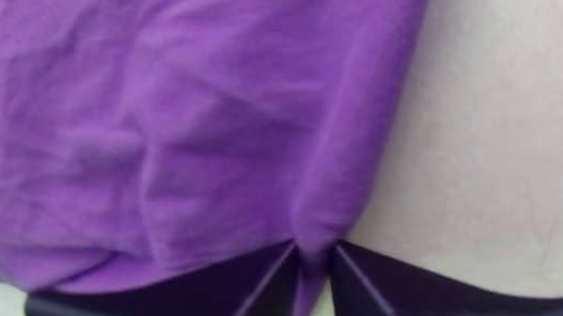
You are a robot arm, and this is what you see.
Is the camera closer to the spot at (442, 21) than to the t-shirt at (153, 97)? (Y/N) Y.
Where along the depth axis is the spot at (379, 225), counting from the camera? ~10.6 cm.
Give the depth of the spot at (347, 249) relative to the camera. ~8.7 cm.
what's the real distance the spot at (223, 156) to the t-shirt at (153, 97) ~2.8 cm.
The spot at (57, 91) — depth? ~11.6 cm.
